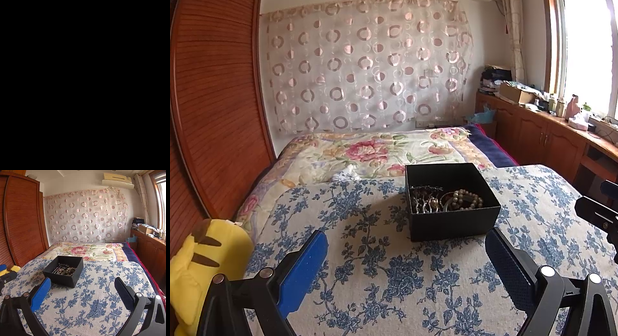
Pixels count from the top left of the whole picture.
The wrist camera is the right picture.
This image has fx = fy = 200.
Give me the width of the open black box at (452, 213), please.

~5.6 in.

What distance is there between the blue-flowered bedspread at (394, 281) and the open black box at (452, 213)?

~4.4 in.

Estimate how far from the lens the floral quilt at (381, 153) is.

~46.8 in.

